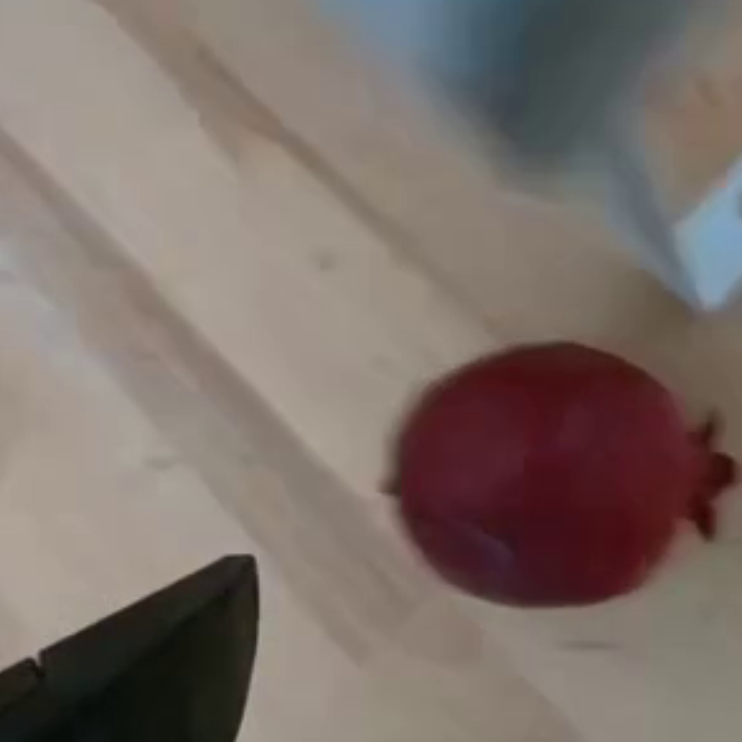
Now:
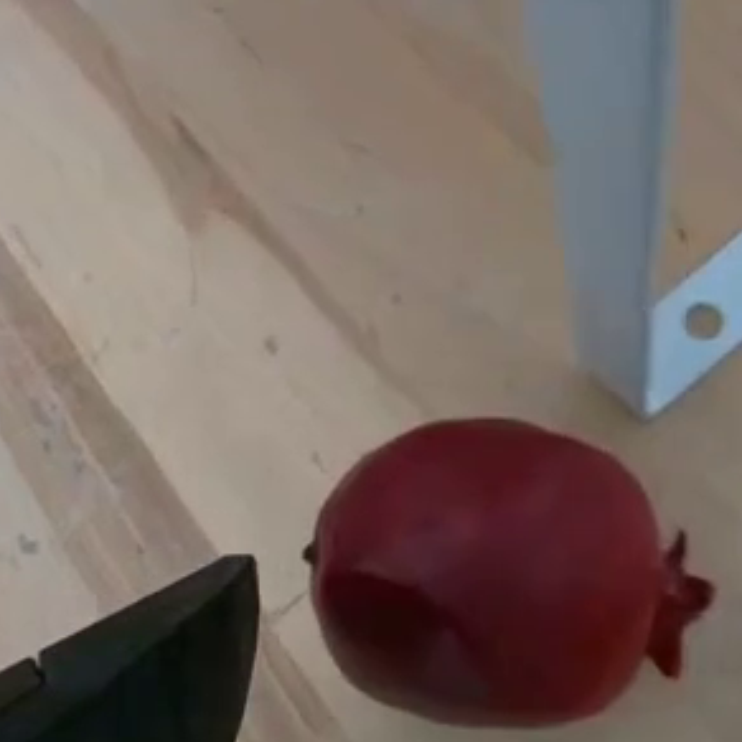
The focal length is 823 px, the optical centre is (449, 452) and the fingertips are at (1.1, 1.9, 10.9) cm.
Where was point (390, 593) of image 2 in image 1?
[458, 522]
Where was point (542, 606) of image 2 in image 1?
[585, 522]
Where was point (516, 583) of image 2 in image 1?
[562, 507]
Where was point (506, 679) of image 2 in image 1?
[555, 577]
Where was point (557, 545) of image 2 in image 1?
[599, 473]
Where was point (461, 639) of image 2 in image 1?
[514, 551]
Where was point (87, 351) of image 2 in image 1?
[165, 286]
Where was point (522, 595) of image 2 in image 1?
[567, 516]
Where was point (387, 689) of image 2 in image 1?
[463, 586]
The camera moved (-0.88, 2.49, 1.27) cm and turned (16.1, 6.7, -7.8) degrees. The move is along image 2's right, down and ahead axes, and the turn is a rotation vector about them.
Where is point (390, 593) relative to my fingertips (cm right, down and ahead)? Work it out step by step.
In image 1: (458, 522)
Lens distortion: small
With the camera's turn undone = (458, 522) rotated by (-16.1, -6.7, 7.8) degrees = (331, 762)
Disparity in y = 762 − 593 = 169 px
Pixels from centre = 762 − 452 = 310 px
Depth = (focal length × move down − pixels from centre × move ahead) / disparity = (823 × 2.49 − 310 × 1.27) / 169 = (2049.27 − 393.7) / 169 = 1655.57 / 169 = 9.8 cm
Right of the camera = (x − centre x) × depth / focal length = (390 − 449) × 9.8 / 823 = -0.7 cm
Down from the camera = (y − centre y) × depth / focal length = (593 − 452) × 9.8 / 823 = 1.7 cm
From the fingertips = (right, down, depth) − fingertips = (-0.7, 1.7, 9.8) − (1.1, 1.9, 10.9) = (-1.8, -0.2, -1.1) cm
Between the fingers? yes
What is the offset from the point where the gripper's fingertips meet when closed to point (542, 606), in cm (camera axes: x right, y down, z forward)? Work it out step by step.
In image 1: (585, 522)
Lens distortion: small
With the camera's turn undone = (585, 522) rotated by (-16.1, -6.7, 7.8) degrees = (465, 777)
Disparity in y = 777 − 606 = 171 px
Pixels from centre = 777 − 452 = 325 px
Depth = (focal length × move down − pixels from centre × move ahead) / disparity = (823 × 2.49 − 325 × 1.27) / 171 = (2049.27 − 412.75) / 171 = 1636.52 / 171 = 9.6 cm
Right of the camera = (x − centre x) × depth / focal length = (542 − 449) × 9.6 / 823 = 1.1 cm
Down from the camera = (y − centre y) × depth / focal length = (606 − 452) × 9.6 / 823 = 1.8 cm
From the fingertips = (right, down, depth) − fingertips = (1.1, 1.8, 9.6) − (1.1, 1.9, 10.9) = (0.0, -0.1, -1.3) cm
Between the fingers? yes
